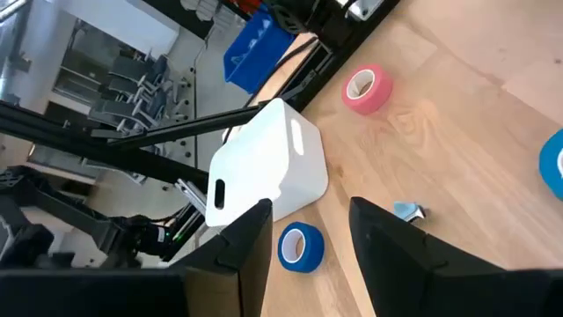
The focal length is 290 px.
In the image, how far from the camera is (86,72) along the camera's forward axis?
418.9 centimetres

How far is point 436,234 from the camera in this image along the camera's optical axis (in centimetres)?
25.9

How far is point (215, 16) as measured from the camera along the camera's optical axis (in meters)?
2.35

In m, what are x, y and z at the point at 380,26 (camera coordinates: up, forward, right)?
(0.194, 0.410, 0.142)

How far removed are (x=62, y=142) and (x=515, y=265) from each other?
0.55m

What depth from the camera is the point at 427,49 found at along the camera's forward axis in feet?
1.10

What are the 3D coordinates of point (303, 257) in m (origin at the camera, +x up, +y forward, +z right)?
(-0.116, 0.340, 0.025)

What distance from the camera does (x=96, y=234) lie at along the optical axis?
0.62 meters

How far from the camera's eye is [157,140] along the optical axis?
456 millimetres

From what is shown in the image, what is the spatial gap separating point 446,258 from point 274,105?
35.9 cm

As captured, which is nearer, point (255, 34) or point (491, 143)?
point (491, 143)

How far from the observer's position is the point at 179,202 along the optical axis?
3.04 metres

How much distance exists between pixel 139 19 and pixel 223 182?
4.66 m

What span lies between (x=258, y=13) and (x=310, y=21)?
196.1cm

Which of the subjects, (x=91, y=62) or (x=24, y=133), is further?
(x=91, y=62)

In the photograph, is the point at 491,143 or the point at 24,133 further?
the point at 24,133

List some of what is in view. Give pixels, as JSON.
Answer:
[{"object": "blue tape roll", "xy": [299, 245]}]

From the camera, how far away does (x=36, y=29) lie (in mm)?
3749
